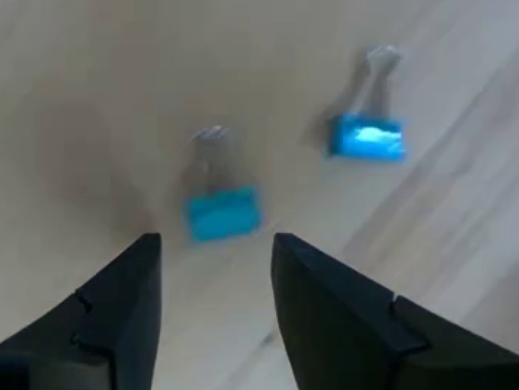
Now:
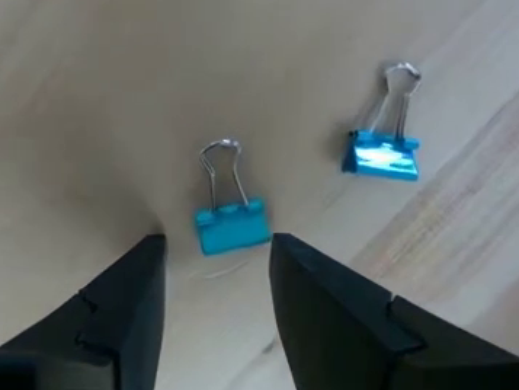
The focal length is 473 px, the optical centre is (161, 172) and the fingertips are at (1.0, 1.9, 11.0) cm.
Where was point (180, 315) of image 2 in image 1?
[177, 307]
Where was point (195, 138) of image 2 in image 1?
[184, 128]
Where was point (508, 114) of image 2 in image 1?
[489, 92]
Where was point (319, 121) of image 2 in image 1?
[306, 106]
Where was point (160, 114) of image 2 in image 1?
[149, 103]
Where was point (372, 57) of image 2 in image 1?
[352, 44]
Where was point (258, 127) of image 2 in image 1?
[245, 115]
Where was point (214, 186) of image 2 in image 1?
[206, 175]
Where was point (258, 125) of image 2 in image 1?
[245, 113]
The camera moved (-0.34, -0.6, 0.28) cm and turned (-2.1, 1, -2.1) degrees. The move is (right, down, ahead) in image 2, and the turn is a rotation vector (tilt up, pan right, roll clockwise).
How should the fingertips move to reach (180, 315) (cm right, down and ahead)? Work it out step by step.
In image 1: (177, 307)
Lens distortion: small
Without the rotation = (177, 307) rotated by (2.1, -1, 2.1) degrees = (164, 289)
Disparity in y = 289 - 315 = -26 px
Pixels from centre = 289 - 172 = 117 px
Depth = (focal length * move down - pixels from centre * move ahead) / disparity = (473 * (-0.6) - 117 * 0.28) / (-26) = (-283.8 - 32.76) / (-26) = -316.56 / (-26) = 12.2 cm
Right of the camera = (x - centre x) * depth / focal length = (180 - 161) * 12.2 / 473 = 0.5 cm
Down from the camera = (y - centre y) * depth / focal length = (315 - 172) * 12.2 / 473 = 3.7 cm
From the fingertips = (right, down, depth) - fingertips = (0.5, 3.7, 12.2) - (1.0, 1.9, 11.0) = (-0.5, 1.8, 1.2) cm
Would closing now pinch that exact spot? no
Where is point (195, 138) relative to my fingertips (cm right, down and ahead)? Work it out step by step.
In image 1: (184, 128)
Lens distortion: small
Without the rotation = (184, 128) rotated by (2.1, -1, 2.1) degrees = (178, 111)
Disparity in y = 111 - 138 = -27 px
Pixels from centre = 111 - 172 = -61 px
Depth = (focal length * move down - pixels from centre * move ahead) / disparity = (473 * (-0.6) - (-61) * 0.28) / (-27) = (-283.8 - (-17.08)) / (-27) = -266.72 / (-27) = 9.9 cm
Right of the camera = (x - centre x) * depth / focal length = (195 - 161) * 9.9 / 473 = 0.7 cm
Down from the camera = (y - centre y) * depth / focal length = (138 - 172) * 9.9 / 473 = -0.7 cm
From the fingertips = (right, down, depth) - fingertips = (0.7, -0.7, 9.9) - (1.0, 1.9, 11.0) = (-0.3, -2.6, -1.1) cm
Would closing now pinch that exact spot? no
